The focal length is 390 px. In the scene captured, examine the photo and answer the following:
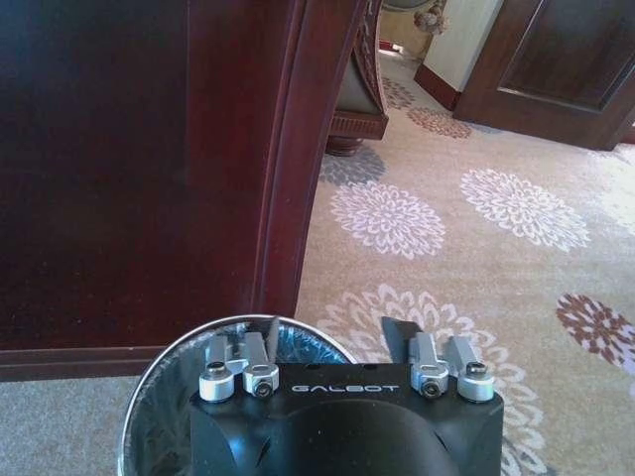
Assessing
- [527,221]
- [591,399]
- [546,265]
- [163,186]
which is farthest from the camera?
[527,221]

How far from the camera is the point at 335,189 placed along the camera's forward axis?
1.103 meters

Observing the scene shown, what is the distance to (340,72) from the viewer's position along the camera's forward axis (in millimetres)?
404

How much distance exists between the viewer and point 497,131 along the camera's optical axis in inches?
69.31

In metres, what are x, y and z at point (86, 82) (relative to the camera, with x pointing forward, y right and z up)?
(0.393, -0.232, 0.161)

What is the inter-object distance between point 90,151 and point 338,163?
871 millimetres

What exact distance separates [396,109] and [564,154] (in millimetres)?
774

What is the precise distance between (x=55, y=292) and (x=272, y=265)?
307 mm

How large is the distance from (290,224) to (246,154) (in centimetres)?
10.7

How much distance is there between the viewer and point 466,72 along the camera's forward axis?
1.715m

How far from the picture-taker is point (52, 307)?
54.1cm

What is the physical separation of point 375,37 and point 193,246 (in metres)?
0.821

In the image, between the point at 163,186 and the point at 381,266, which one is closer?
the point at 163,186

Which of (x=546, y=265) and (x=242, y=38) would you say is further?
(x=546, y=265)

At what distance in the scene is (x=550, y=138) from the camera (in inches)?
71.57

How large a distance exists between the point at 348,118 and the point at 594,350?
838 mm

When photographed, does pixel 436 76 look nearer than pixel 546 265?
No

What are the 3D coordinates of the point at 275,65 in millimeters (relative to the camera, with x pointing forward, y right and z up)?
(398, -39, 180)

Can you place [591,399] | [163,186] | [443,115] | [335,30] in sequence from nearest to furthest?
[335,30]
[163,186]
[591,399]
[443,115]

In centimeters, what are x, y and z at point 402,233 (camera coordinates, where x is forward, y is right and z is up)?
(100.6, 23.0, 1.7)

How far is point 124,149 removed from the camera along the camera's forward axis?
0.446 meters

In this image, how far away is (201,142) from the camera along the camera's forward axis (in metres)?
0.438

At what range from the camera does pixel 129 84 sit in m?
0.396
